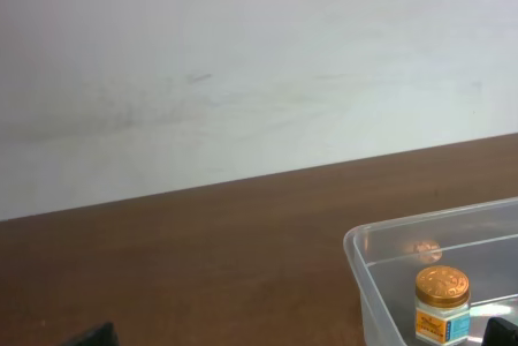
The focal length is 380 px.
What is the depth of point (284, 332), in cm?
33.0
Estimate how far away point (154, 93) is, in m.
0.547
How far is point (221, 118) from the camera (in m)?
0.580
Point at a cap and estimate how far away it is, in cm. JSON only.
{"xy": [442, 281], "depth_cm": 28.2}
